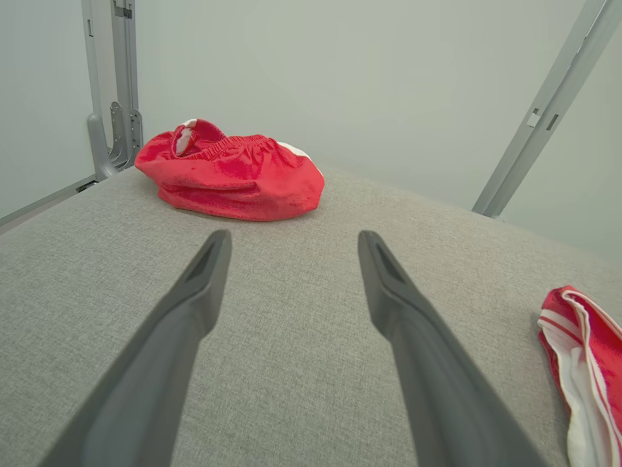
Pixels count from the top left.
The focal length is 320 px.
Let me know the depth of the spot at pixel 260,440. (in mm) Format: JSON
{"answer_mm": 187}
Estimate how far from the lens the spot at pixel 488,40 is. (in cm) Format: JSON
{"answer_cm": 64.5}
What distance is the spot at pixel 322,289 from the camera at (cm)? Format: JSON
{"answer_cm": 27.8}
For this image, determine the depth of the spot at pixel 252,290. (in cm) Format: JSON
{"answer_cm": 26.2}
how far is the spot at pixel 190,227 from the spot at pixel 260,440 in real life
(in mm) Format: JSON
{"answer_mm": 199}
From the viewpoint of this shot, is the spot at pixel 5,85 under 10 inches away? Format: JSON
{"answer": false}
